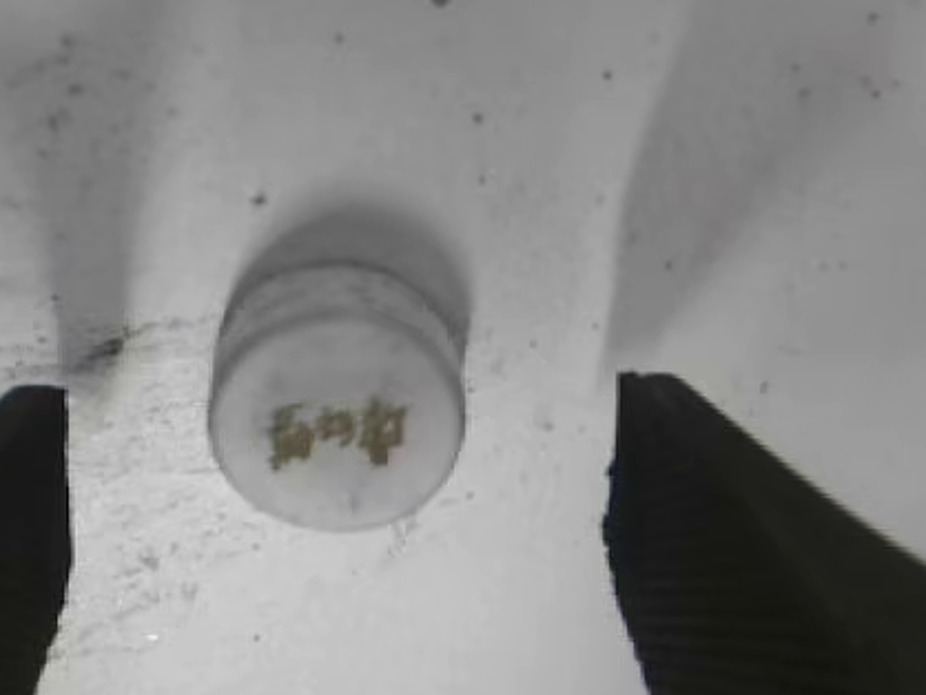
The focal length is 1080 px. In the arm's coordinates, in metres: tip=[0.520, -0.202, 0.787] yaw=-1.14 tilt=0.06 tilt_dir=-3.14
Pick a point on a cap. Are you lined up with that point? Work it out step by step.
Cap: pixel (335, 395)
Going straight down, the gripper lands at: (347, 450)
Error right in the image ≈ -0.001 m
Error up in the image ≈ 0.007 m
Image right, in the arm's axes = (cos(yaw), sin(yaw)) = (cos(-1.14), sin(-1.14)) = (0.418, -0.909)
Image up, in the arm's axes = (-sin(yaw), cos(yaw)) = (0.909, 0.418)
Move = error right × image right + error up × image up = -0.001 × (0.418, -0.909) + 0.007 × (0.909, 0.418) = (0.006, 0.004) m
Target = tip + move = (0.520, -0.202) + (0.006, 0.004) = (0.526, -0.198) m
Length of the move = √(0.006² + 0.004²) = 0.007 m
Lined up (within 0.02 m)? 0.007 < 0.02, so yes
